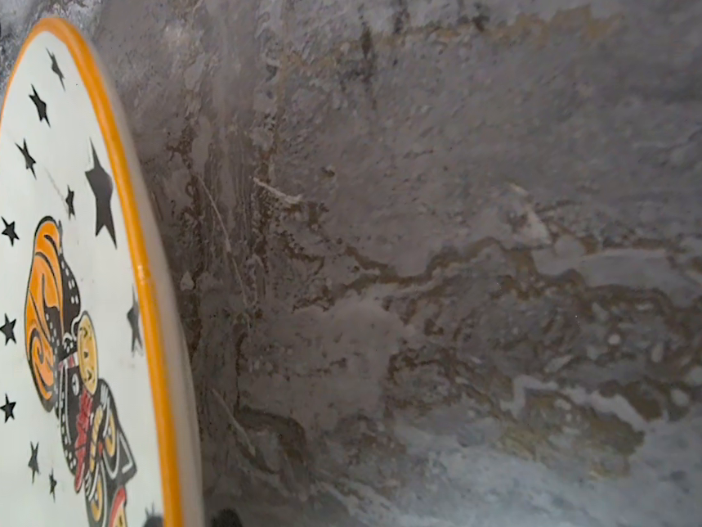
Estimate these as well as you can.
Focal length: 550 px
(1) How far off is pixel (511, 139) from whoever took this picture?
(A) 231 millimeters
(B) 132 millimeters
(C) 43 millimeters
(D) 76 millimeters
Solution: B
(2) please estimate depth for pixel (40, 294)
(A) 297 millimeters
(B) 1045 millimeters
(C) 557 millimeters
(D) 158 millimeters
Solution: D
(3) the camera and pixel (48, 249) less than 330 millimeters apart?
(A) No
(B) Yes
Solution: B
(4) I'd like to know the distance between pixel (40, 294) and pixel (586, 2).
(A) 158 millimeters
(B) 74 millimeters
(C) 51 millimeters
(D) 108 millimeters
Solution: A
